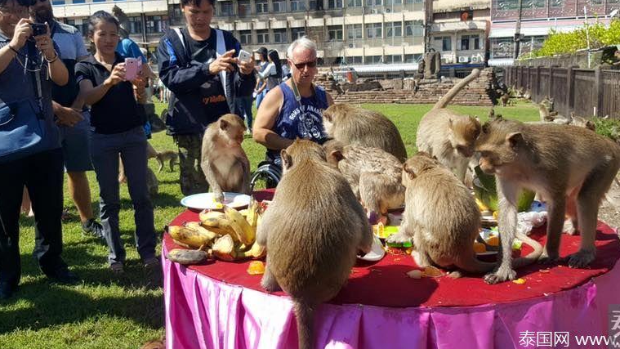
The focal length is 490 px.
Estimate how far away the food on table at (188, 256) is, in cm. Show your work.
Edges: (166, 256), (209, 258)
Actual size ~ 22.1 cm
Apparent size = sqrt((209 - 166)**2 + (258 - 256)**2) = 43 px
Distance from the camera = focal length * actual size / apparent size = 490 * 22.1 / 43 = 251.8 cm
